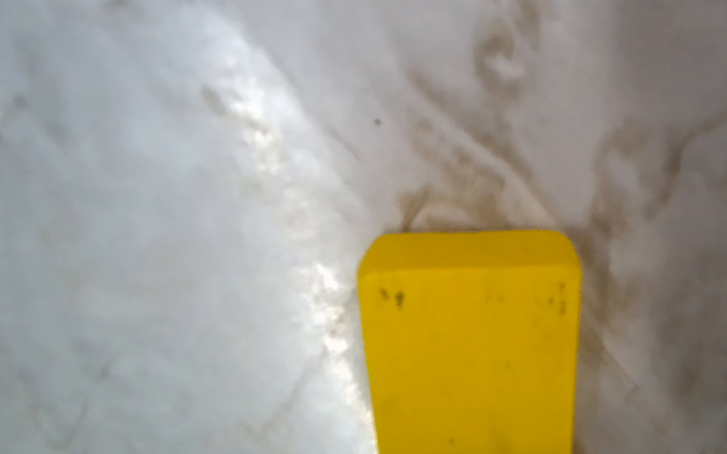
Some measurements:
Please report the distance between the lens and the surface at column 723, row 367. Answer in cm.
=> Looks like 7.0 centimetres.
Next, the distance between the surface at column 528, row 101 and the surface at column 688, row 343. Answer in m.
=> I get 0.048 metres.
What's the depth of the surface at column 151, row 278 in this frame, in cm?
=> Approximately 9.0 centimetres.
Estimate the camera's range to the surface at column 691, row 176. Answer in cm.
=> Looks like 6.4 centimetres.
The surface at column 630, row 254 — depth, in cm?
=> The camera is 6.9 centimetres from the surface at column 630, row 254.
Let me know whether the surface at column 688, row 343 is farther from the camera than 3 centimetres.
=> yes
